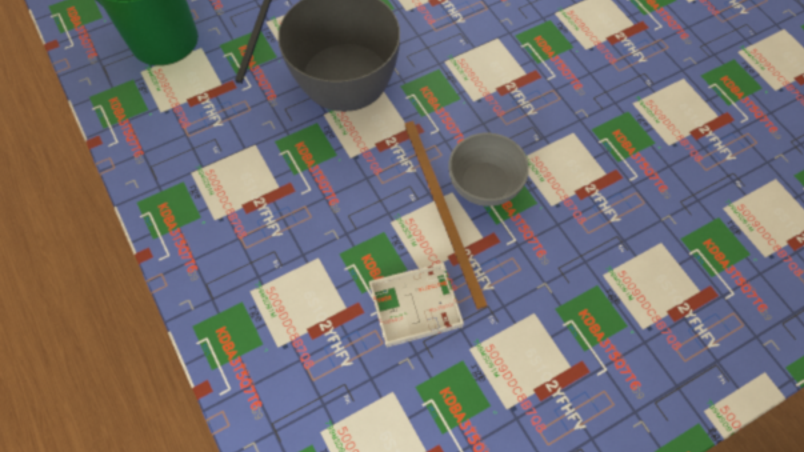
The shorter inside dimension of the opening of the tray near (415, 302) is 7.3cm.
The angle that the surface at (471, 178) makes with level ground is 2°.
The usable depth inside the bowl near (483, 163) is 3.5cm.
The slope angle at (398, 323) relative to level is 0°.
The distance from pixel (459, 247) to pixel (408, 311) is 9.9cm.
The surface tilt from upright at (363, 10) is 10°.
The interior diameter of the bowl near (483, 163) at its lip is 9.0cm.
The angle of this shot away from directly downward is 28°.
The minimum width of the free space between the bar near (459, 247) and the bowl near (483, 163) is 1.9cm.
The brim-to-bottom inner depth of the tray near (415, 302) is 1.0cm.
